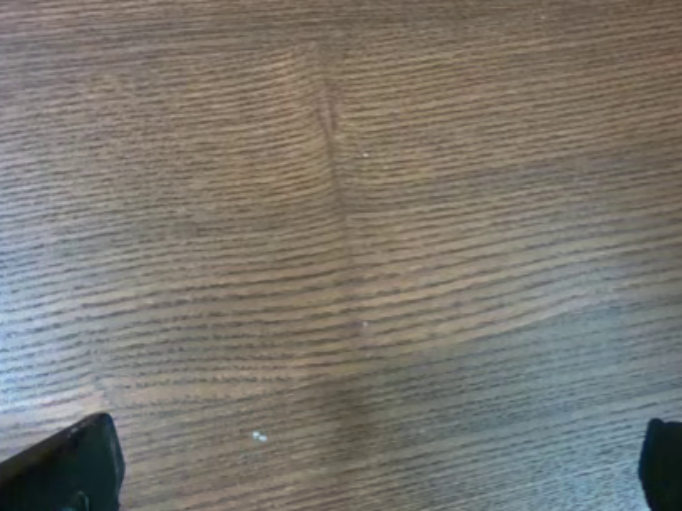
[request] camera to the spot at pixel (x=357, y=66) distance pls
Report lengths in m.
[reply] 0.175
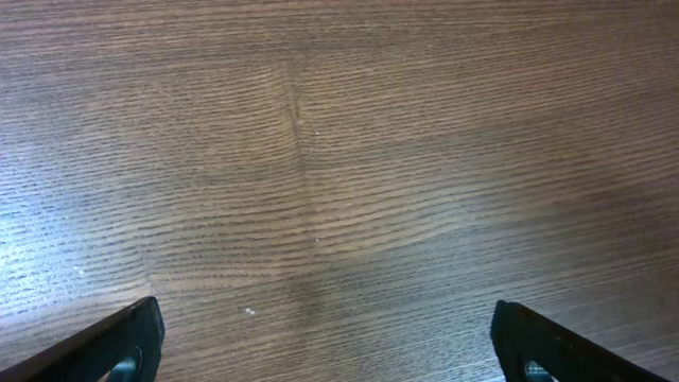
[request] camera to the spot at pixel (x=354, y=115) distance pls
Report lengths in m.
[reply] 0.177
